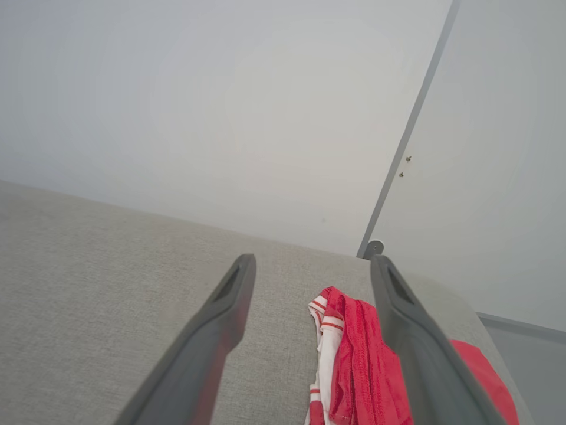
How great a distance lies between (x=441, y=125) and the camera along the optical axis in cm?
58.5

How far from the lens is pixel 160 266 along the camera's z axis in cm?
36.0

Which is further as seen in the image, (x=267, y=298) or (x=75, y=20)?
(x=75, y=20)

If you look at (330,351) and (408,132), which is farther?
(408,132)

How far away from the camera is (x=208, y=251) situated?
0.409 m

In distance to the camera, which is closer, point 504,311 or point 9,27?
point 9,27

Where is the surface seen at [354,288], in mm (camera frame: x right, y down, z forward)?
(98, 106, 390)

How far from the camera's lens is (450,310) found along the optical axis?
0.393 metres

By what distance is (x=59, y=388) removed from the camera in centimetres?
22.6

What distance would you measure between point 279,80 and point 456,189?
450 mm

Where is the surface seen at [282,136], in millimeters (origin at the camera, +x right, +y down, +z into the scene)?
(-1, -147, 584)

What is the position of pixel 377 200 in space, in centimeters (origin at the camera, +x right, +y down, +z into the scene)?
(20.6, -2.6, 62.2)

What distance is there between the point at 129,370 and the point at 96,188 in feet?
1.843

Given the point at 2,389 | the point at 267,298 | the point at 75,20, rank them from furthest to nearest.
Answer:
the point at 75,20 > the point at 267,298 > the point at 2,389

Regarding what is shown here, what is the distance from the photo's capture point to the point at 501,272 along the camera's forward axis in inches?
28.24

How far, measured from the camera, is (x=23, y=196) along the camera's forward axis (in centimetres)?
46.3

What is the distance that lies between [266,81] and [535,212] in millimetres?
679

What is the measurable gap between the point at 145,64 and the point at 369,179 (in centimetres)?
47.0

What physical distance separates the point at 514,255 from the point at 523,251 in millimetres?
24

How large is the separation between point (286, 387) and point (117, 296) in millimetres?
196

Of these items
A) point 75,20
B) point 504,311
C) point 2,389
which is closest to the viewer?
point 2,389

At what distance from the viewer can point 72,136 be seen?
2.109 ft

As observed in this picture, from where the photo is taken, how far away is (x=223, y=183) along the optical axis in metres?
0.646
